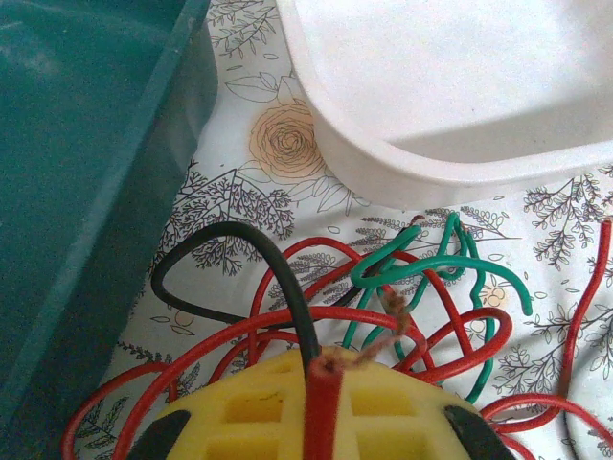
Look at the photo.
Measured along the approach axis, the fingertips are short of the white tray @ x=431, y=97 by 4.6 in.
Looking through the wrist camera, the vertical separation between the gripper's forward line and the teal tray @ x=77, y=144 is 1.3 in up.
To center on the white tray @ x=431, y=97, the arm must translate right.
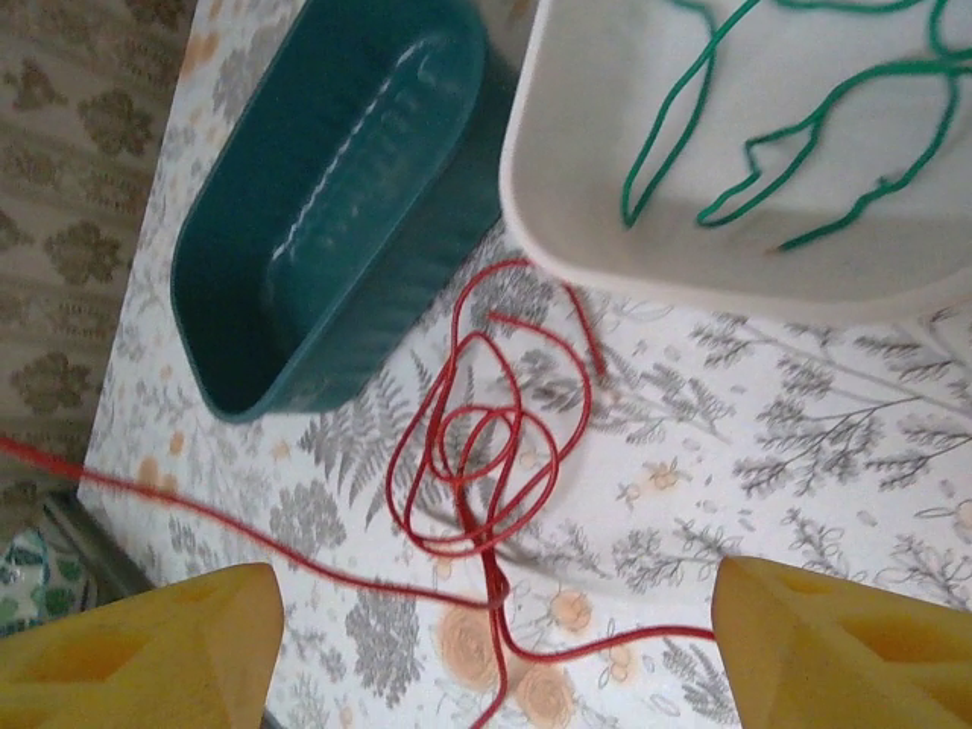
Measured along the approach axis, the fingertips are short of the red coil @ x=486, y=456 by 6.7 in.
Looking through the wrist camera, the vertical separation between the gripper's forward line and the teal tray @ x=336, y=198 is 0.3 in up.
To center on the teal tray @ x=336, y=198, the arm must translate left.
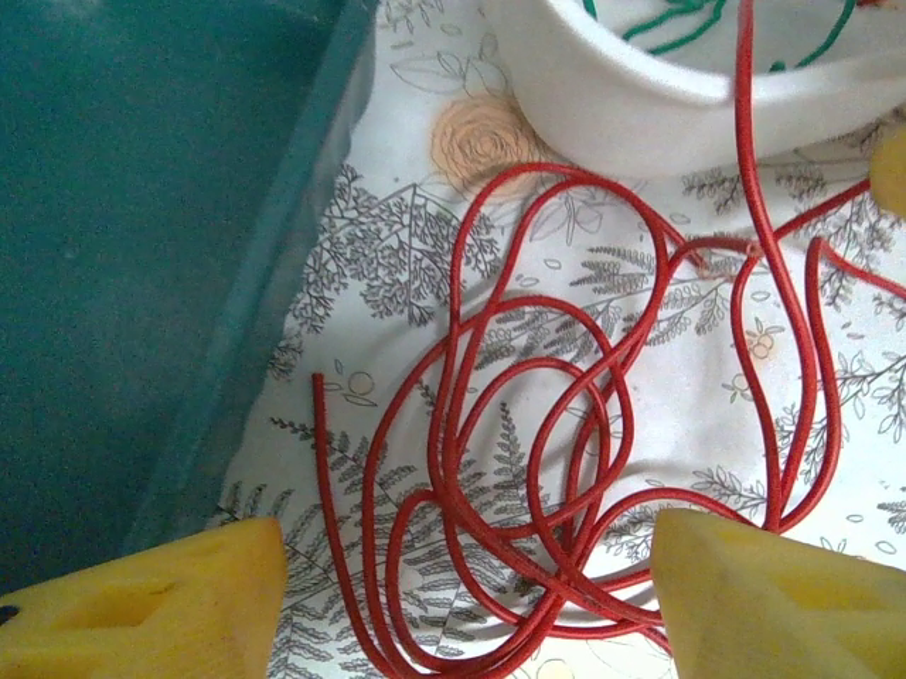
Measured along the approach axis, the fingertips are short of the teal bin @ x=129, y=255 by 3.6 in.
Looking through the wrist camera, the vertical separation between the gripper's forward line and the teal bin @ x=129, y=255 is 0.9 in up.
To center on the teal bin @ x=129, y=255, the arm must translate left.
